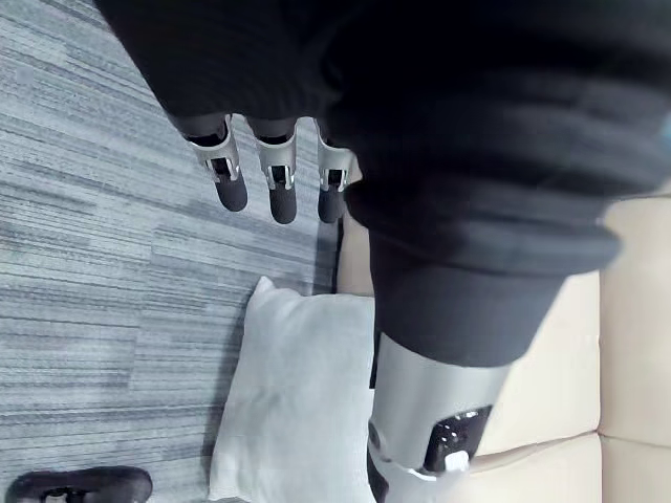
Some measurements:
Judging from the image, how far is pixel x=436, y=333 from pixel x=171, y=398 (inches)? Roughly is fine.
24 in
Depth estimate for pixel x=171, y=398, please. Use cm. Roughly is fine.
55 cm
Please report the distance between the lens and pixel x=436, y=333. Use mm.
65 mm
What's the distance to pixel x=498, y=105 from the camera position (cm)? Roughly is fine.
5 cm
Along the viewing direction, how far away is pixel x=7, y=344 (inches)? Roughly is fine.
17 in
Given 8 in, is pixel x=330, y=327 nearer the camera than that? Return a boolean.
false
